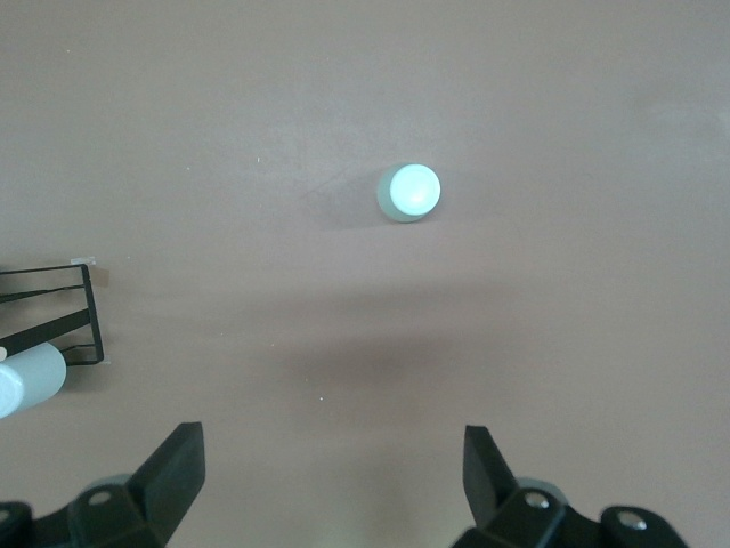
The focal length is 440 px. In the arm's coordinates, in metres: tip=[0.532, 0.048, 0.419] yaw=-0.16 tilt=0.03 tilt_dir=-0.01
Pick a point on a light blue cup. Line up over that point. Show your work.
Light blue cup: pixel (408, 188)
Where the gripper would land: (345, 286)
Offset right in the picture: about 0.072 m
Offset up in the picture: about 0.117 m
Picture right, in the arm's axes = (cos(yaw), sin(yaw)) = (cos(-0.16), sin(-0.16)) = (0.987, -0.159)
Picture up, in the arm's axes = (-sin(yaw), cos(yaw)) = (0.159, 0.987)
Move = offset right * picture right + offset up * picture up = 0.072 * (0.987, -0.159) + 0.117 * (0.159, 0.987) = (0.090, 0.104) m
Target = tip + move = (0.532, 0.048) + (0.090, 0.104) = (0.622, 0.152) m
Length of the move = sqrt(0.090^2 + 0.104^2) = 0.138 m
Lined up already (within 0.02 m)? 0.138 >= 0.02, so no
